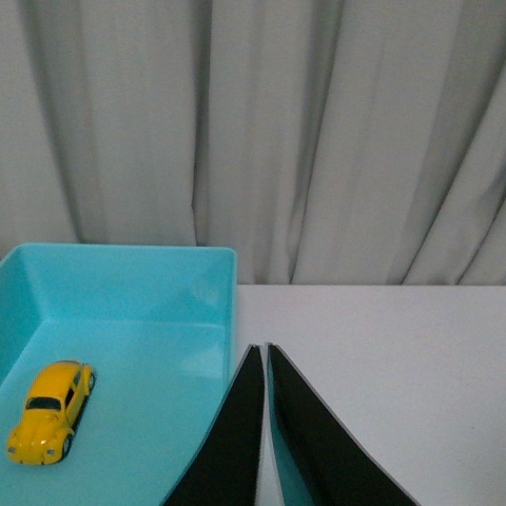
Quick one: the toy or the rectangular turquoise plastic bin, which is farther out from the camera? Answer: The rectangular turquoise plastic bin
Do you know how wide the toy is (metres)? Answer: 0.043 meters
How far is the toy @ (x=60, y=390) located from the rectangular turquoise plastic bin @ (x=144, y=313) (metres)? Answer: 0.150 meters
